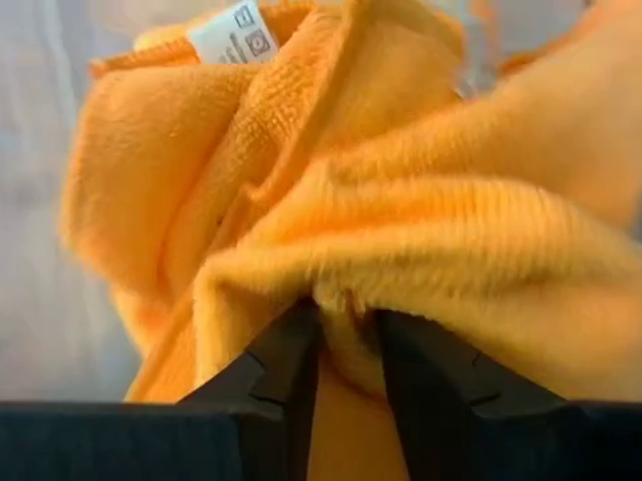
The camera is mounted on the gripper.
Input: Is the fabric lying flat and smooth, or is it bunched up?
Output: Bunched up
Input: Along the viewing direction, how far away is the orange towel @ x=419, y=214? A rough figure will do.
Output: 9 cm
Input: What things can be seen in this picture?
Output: An orange towel, a white printed tag, black gripper fingers and a pale greyish surface are in view.
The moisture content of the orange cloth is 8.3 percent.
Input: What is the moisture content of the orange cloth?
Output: The moisture content of the orange cloth is 8.3 percent.
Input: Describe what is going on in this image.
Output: A black two-fingered gripper is at a crumpled orange towel with a white tag, above a pale greyish surface.
